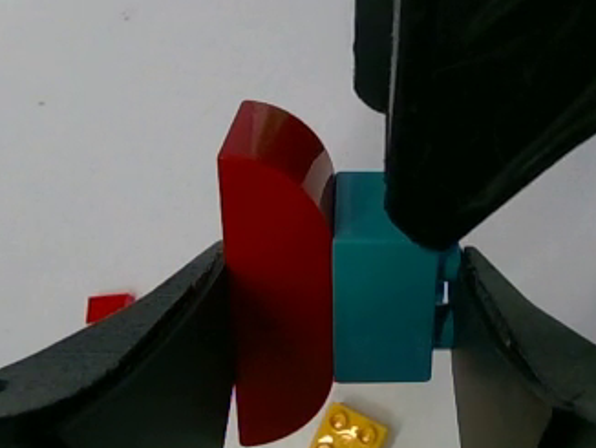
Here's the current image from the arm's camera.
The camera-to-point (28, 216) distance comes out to 46.7 centimeters.
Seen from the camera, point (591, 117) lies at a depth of 10.4 centimeters.
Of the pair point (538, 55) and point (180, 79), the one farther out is point (180, 79).
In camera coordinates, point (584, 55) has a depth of 10.1 centimeters.
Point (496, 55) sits 10.2 centimeters from the camera.
